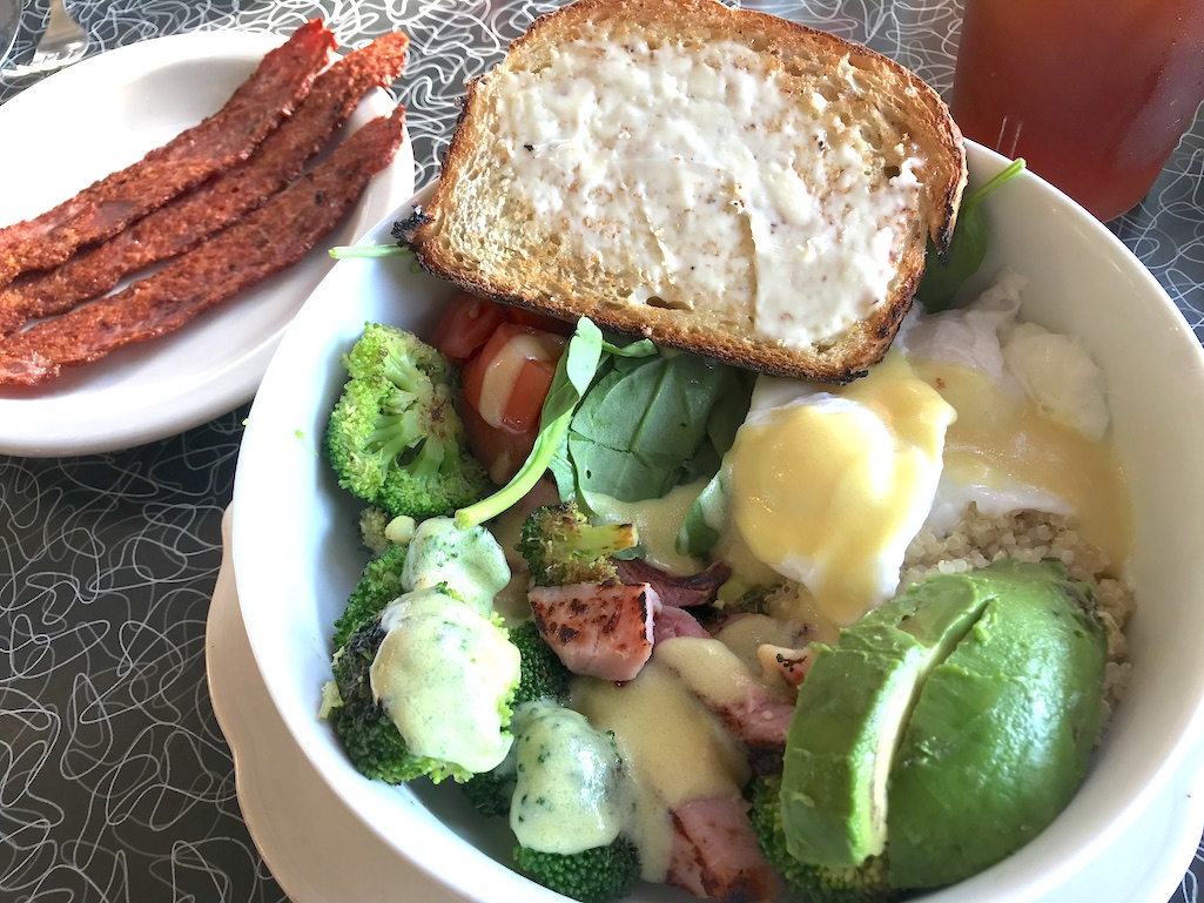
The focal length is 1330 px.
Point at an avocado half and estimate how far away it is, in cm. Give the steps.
Position in the image: (946, 725)
Endpoints: (801, 860), (1088, 592)
Apparent span = √((1088 - 801)² + (860 - 592)²) = 393 px
True span ≈ 7.3 cm
Depth = focal length × true span / apparent span = 1330 × 7.3 / 393 = 24.7 cm
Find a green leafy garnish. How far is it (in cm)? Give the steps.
Position in the image: (555, 416)
Endpoints: (465, 529), (605, 341)
Apparent span = √((605 - 465)² + (529 - 341)²) = 234 px
True span ≈ 5.4 cm
Depth = focal length × true span / apparent span = 1330 × 5.4 / 234 = 30.7 cm
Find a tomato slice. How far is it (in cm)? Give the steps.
Position in the image: (509, 395)
Endpoints: (490, 477), (525, 327)
Apparent span = √((525 - 490)² + (477 - 327)²) = 154 px
True span ≈ 3.8 cm
Depth = focal length × true span / apparent span = 1330 × 3.8 / 154 = 32.8 cm
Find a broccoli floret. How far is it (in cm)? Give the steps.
Position in the image: (355, 678)
Endpoints: (379, 558), (387, 781)
Apparent span = √((387 - 379)² + (781 - 558)²) = 223 px
True span ≈ 4.5 cm
Depth = focal length × true span / apparent span = 1330 × 4.5 / 223 = 26.8 cm
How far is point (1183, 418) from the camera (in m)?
0.28
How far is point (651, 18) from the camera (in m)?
0.33
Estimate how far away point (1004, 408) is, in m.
0.31
